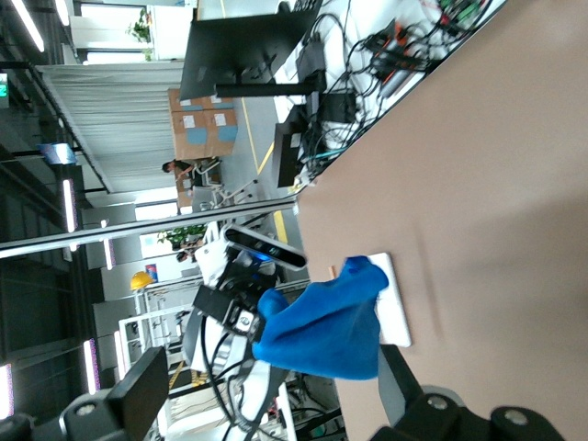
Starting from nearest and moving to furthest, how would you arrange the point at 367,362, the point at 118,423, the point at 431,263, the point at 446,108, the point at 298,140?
the point at 118,423, the point at 367,362, the point at 446,108, the point at 431,263, the point at 298,140

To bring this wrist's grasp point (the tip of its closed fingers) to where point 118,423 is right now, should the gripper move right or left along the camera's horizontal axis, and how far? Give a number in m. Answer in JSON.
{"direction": "left", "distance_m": 0.044}

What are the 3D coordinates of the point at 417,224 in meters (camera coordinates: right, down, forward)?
(0.267, 0.006, 0.783)

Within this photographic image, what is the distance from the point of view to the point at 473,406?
70.5 centimetres

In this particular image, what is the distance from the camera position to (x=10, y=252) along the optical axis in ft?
3.480

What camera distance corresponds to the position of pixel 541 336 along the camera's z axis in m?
0.546

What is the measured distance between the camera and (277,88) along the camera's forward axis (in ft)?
3.446

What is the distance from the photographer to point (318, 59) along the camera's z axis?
3.390 ft

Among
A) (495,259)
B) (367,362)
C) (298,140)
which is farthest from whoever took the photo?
(298,140)

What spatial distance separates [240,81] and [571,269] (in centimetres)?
97.3

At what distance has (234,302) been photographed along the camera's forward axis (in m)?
0.383

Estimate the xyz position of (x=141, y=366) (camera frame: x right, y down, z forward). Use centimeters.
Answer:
(-5.7, 5.3, 13.0)

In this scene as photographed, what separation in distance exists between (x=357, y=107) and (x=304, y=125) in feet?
0.865

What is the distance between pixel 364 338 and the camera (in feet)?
0.901

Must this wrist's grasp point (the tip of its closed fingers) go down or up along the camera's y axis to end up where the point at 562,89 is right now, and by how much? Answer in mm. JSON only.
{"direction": "up", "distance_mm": 235}

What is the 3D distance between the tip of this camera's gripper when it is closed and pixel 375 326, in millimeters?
143

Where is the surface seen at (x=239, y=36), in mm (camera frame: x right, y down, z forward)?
(-144, -469, 892)

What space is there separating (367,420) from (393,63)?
3.441 ft

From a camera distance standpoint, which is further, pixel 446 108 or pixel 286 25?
pixel 286 25

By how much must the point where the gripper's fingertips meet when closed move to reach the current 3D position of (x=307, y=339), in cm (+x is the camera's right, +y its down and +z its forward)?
(1.9, 2.7, 9.9)

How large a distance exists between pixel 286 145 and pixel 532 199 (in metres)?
0.776

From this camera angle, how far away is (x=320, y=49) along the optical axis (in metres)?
1.032

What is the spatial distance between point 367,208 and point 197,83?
632 millimetres

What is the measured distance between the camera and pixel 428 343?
80.9 cm

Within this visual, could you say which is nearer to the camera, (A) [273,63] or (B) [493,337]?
(B) [493,337]

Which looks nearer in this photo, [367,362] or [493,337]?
[367,362]

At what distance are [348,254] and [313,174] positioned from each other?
291 millimetres
